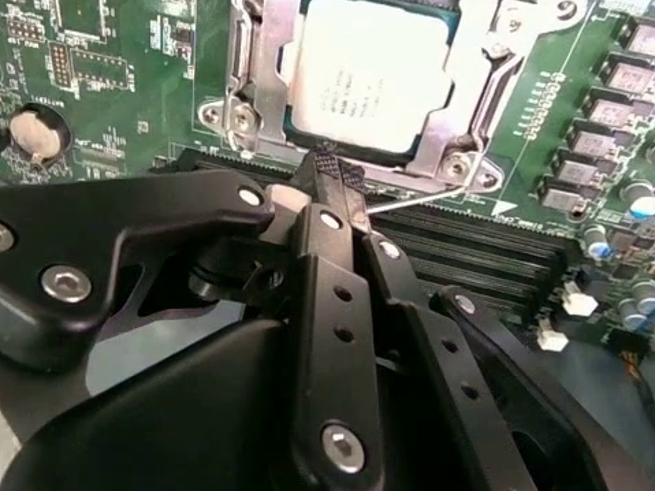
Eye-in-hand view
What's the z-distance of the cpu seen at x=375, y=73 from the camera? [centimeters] roughly 15.4 cm
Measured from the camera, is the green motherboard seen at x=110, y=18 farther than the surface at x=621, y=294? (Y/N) N
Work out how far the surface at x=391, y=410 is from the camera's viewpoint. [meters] roughly 0.085 m
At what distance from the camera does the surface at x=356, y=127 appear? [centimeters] roughly 16.7 cm
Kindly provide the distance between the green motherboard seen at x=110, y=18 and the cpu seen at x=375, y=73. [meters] roughly 0.085 m
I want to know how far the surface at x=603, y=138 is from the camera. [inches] roughly 6.2 in
